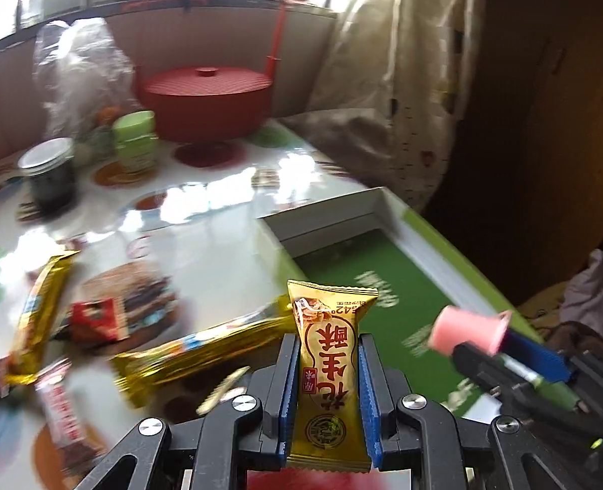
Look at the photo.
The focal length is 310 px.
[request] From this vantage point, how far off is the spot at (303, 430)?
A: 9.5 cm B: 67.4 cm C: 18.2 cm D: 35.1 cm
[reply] A: 9.5 cm
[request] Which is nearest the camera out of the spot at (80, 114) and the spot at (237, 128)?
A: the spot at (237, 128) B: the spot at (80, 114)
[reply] B: the spot at (80, 114)
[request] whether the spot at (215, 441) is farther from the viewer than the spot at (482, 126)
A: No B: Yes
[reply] A: No
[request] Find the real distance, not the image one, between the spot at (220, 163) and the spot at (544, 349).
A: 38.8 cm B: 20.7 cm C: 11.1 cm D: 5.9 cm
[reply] A: 38.8 cm
